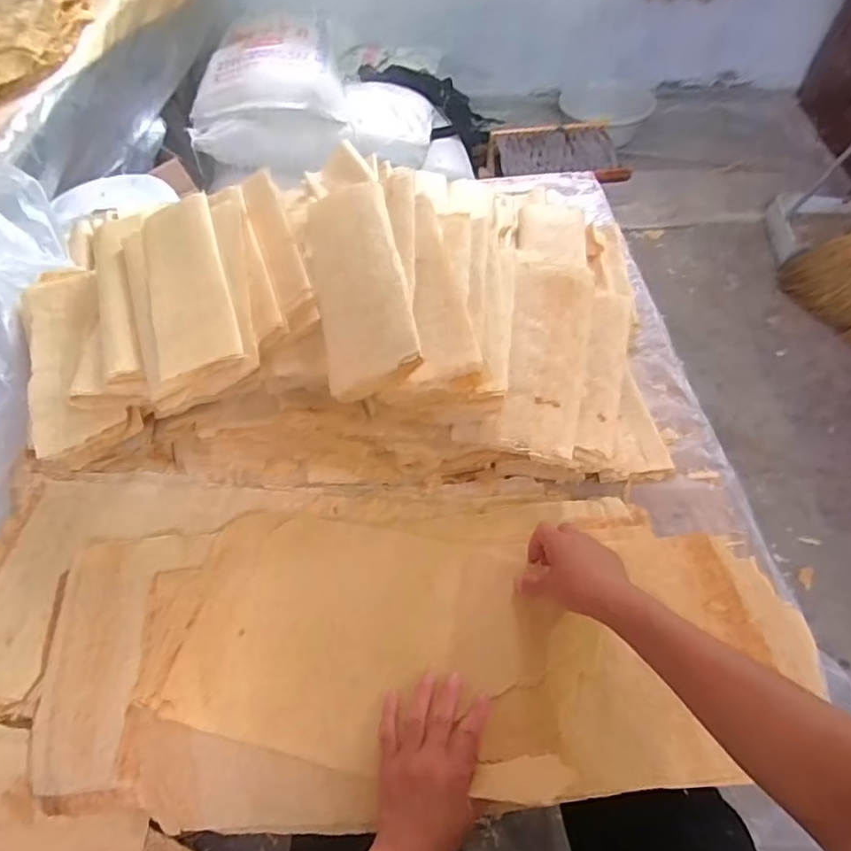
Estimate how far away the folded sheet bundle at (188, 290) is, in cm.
64.9
